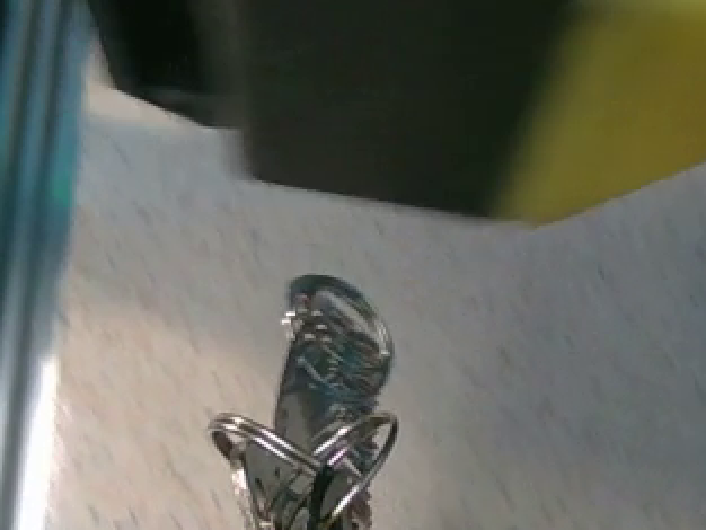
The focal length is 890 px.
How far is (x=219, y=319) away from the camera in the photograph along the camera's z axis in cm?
38.4

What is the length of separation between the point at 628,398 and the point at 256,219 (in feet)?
0.586

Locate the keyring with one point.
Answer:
[305,458]

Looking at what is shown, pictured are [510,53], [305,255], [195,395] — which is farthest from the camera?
[305,255]

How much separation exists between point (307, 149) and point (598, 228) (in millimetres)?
333

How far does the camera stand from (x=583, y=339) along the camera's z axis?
38.0 cm

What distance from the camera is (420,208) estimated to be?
9.3cm

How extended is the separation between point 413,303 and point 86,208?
160 mm

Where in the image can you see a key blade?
(328, 350)

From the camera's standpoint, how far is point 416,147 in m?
0.084

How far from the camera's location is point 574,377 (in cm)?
37.2

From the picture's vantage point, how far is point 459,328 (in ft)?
1.255

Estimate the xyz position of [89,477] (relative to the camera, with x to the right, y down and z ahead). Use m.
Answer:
(-0.108, 0.087, 0.351)

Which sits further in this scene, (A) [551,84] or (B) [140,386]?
(B) [140,386]

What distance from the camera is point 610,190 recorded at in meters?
0.082

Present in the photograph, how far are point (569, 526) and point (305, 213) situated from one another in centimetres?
17.6

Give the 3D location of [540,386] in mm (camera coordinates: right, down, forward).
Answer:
(77, 50, 370)

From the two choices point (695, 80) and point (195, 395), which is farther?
point (195, 395)

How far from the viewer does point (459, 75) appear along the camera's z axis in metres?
0.073
